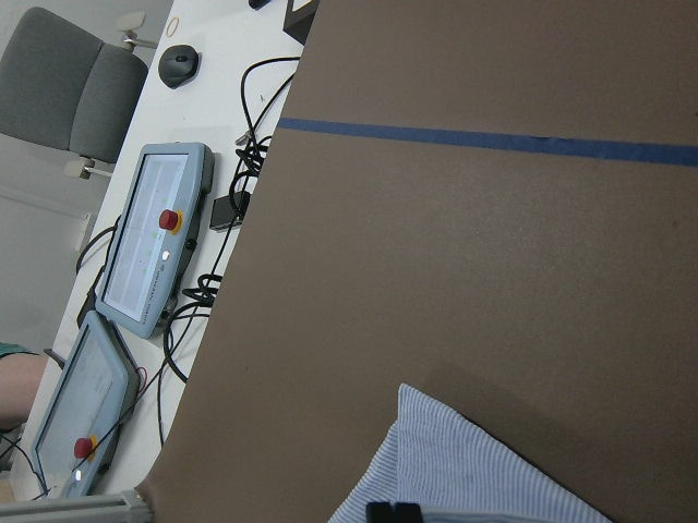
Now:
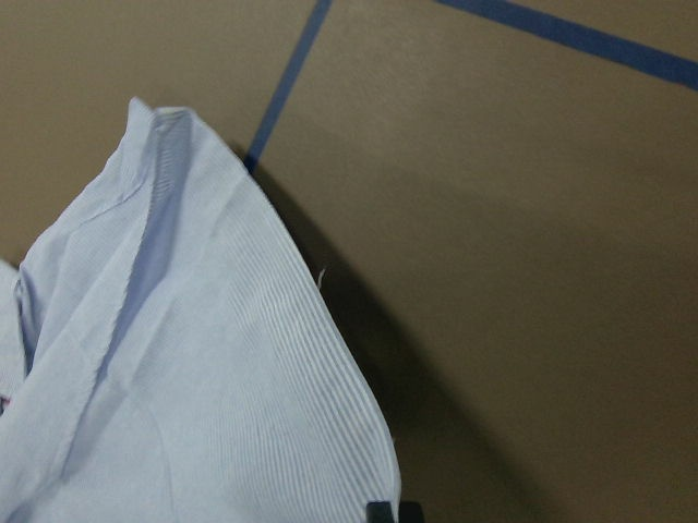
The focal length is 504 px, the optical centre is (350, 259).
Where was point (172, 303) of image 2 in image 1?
out of view
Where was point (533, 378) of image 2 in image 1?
out of view
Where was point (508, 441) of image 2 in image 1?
out of view
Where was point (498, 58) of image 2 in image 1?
out of view
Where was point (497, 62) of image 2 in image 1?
out of view
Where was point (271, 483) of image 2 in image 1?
out of view
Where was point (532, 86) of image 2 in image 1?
out of view
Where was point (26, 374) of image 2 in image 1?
out of view
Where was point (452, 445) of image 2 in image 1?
out of view
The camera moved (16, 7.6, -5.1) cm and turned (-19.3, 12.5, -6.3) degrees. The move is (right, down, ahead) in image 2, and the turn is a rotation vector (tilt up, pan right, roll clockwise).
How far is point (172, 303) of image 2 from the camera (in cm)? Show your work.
In image 1: out of view, so can't triangulate
Depth ≈ 29.1 cm
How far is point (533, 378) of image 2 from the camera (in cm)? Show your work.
In image 1: out of view, so can't triangulate
Depth ≈ 21.5 cm
